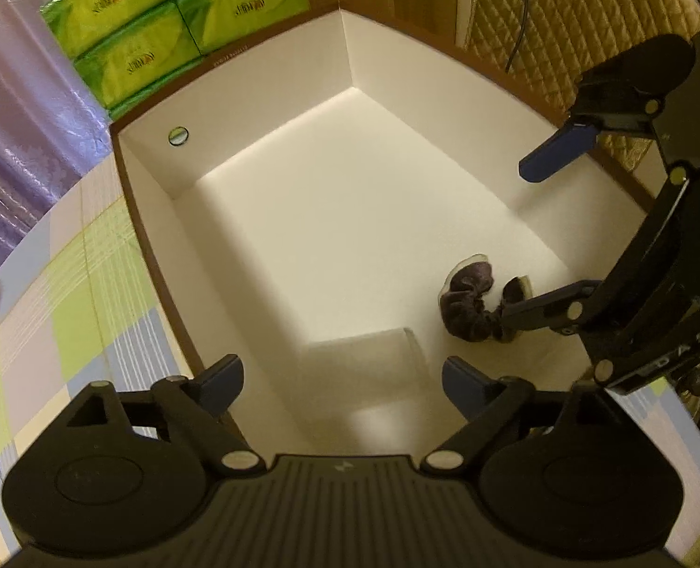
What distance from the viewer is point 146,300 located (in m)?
0.291

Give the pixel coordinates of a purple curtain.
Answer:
(14, 118)

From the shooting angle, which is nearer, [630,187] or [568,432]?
[568,432]

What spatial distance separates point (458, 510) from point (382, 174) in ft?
0.968

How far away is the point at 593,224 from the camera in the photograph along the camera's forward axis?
7.73 inches

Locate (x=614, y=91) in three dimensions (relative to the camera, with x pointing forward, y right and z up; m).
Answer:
(0.114, 0.130, 0.093)

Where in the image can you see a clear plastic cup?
(365, 366)

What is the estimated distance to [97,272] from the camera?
1.025 ft

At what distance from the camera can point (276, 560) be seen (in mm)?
37

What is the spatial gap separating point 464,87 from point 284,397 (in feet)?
0.880

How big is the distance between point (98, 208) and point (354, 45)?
359 mm

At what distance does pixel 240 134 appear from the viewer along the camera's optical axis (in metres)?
0.322

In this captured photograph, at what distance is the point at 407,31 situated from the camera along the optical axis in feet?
0.761

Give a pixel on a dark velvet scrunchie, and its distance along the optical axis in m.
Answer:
[470, 305], 0.220 m

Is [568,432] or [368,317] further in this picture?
[368,317]

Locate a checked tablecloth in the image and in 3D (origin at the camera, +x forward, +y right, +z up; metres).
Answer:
(65, 314), at (0.297, -0.320, -0.037)

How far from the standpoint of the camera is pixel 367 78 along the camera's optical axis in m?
0.326

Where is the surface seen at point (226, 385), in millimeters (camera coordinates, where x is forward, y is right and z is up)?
(121, -46, -38)

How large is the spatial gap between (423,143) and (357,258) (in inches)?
5.51

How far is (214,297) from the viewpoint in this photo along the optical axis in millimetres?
253

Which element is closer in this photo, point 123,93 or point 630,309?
point 630,309
